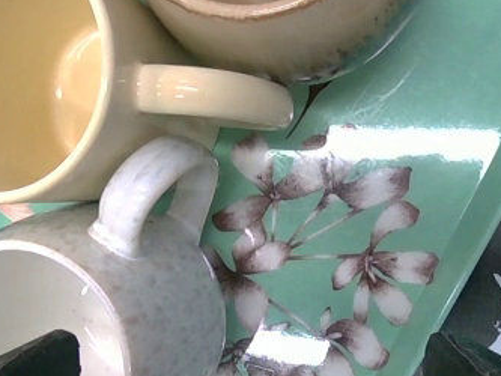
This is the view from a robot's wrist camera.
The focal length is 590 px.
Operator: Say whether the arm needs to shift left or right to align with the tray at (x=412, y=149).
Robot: right
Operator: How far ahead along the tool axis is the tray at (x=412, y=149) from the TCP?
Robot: 4.2 inches
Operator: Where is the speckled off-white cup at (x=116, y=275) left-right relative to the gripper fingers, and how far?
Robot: left: 1.7 inches
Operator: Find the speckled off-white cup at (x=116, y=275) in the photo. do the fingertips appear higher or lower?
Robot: lower
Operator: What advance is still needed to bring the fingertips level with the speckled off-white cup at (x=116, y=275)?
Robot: 1.4 inches
